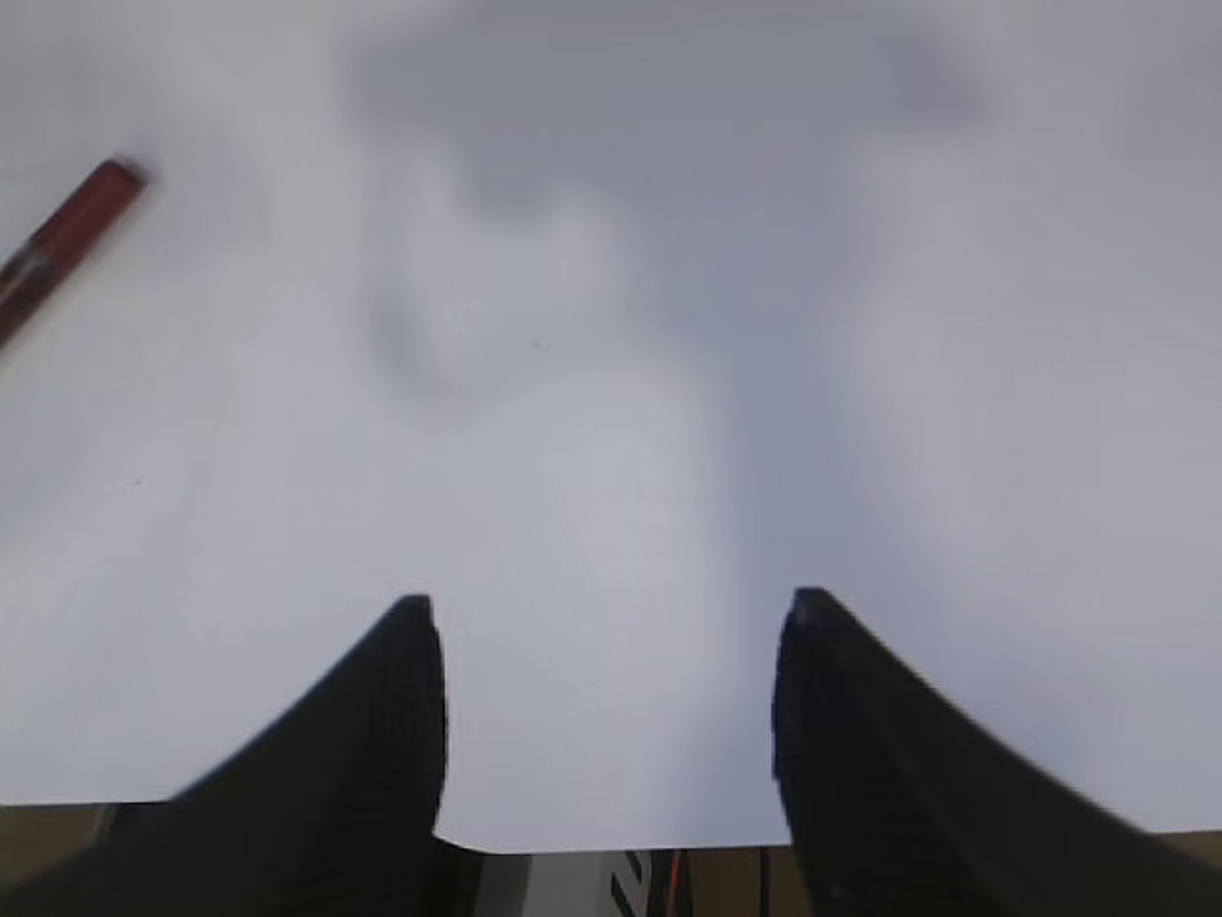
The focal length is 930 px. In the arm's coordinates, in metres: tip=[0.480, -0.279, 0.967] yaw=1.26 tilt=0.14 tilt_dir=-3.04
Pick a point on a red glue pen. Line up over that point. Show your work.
Red glue pen: at (60, 239)
Spot straight below the gripper: (626, 339)
Error right in the picture ~ -0.164 m
Error up in the picture ~ 0.028 m
Picture right, in the arm's axes = (cos(yaw), sin(yaw)) = (cos(1.26), sin(1.26)) = (0.306, 0.952)
Picture up, in the arm's axes = (-sin(yaw), cos(yaw)) = (-0.952, 0.306)
Move = error right * picture right + error up * picture up = -0.164 * (0.306, 0.952) + 0.028 * (-0.952, 0.306) = (-0.077, -0.148) m
Target = tip + move = (0.480, -0.279) + (-0.077, -0.148) = (0.403, -0.427) m
Length of the move = sqrt((-0.077)**2 + (-0.148)**2) = 0.167 m
Already lined up (within 0.02 m)? 0.167 >= 0.02, so no
